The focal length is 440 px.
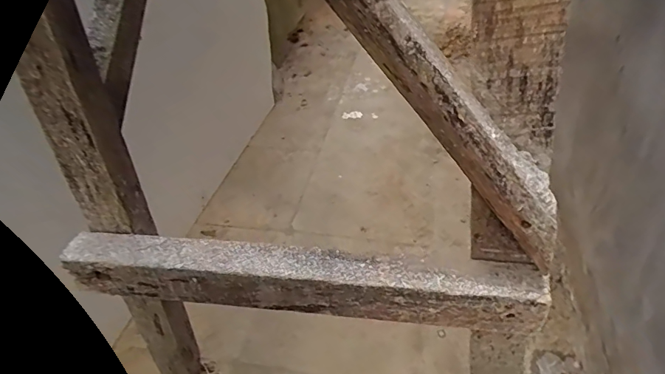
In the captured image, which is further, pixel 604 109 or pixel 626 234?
pixel 604 109

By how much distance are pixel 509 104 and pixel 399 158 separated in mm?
807

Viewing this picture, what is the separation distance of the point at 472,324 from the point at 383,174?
681 millimetres

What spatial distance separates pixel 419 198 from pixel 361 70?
665 millimetres

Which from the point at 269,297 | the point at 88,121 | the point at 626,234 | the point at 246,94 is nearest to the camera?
the point at 88,121

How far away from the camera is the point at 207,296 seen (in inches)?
19.03

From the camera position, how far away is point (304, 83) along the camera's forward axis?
149.1cm

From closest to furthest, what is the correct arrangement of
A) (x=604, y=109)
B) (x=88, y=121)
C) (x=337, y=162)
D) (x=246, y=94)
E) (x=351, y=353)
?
(x=88, y=121), (x=604, y=109), (x=351, y=353), (x=246, y=94), (x=337, y=162)

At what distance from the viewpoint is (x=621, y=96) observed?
599 mm

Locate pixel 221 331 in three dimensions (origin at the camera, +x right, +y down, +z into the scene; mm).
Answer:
(-196, 253, 779)

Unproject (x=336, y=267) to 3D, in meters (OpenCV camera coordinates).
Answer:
(0.004, 0.081, 0.445)

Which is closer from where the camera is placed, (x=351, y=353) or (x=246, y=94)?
(x=351, y=353)

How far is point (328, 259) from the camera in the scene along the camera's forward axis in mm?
452

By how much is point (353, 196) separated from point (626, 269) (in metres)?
0.592

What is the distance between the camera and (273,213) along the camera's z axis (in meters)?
1.011

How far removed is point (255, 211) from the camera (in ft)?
3.377

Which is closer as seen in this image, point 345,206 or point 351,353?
point 351,353

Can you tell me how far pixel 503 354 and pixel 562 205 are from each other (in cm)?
37.3

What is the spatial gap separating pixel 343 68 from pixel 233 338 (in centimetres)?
106.9

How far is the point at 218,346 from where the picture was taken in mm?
772

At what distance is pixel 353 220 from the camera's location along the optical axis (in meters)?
0.997

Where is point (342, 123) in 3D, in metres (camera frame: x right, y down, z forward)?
(0.028, -0.187, 1.298)

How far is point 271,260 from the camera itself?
1.501 ft
